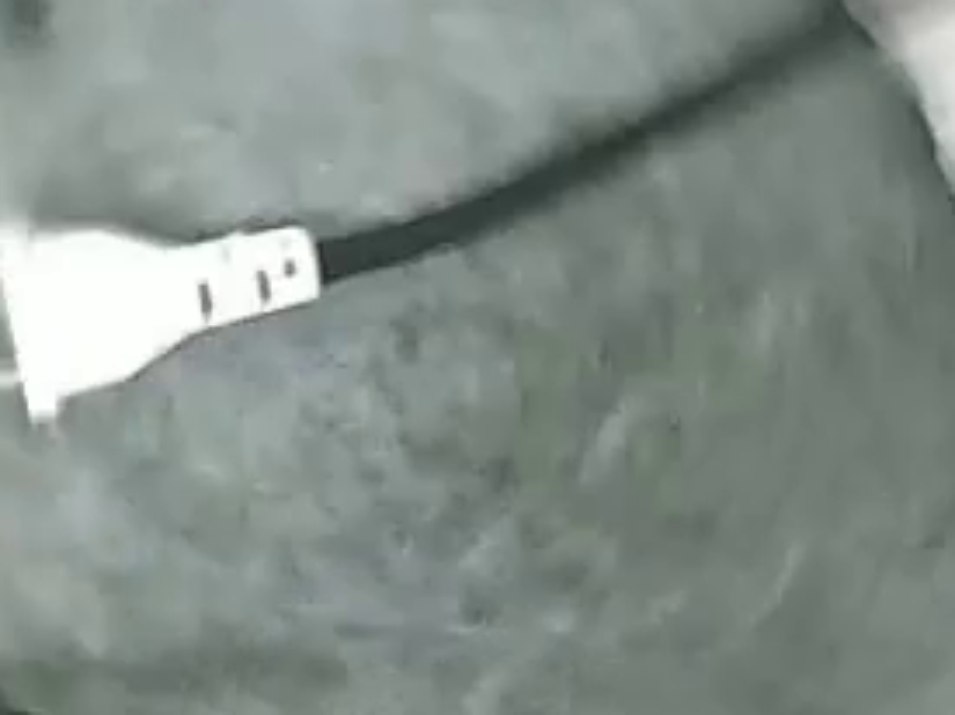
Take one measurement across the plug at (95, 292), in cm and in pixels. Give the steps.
True size ≈ 2.0 cm
Opposite edges: (67, 231), (133, 376)
Apparent size = √((133 - 67)² + (376 - 231)²) = 159 px
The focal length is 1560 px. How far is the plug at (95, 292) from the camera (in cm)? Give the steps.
Distance from the camera = focal length · true size / apparent size = 1560 · 2.0 / 159 = 19.6 cm
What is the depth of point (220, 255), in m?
0.203
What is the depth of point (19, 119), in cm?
20.1
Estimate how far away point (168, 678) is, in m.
0.205
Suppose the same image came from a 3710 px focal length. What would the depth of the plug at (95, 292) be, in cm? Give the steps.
Distance from the camera = focal length · true size / apparent size = 3710 · 2.0 / 159 = 46.7 cm
